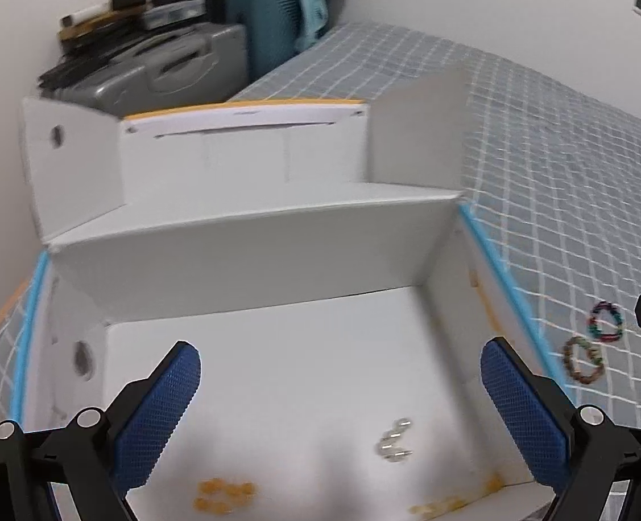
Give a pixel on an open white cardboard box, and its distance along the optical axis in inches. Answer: (251, 263), 10.8 inches
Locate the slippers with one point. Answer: I don't see the slippers anywhere in the frame.
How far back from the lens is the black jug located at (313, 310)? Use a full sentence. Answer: There isn't a black jug in this view.
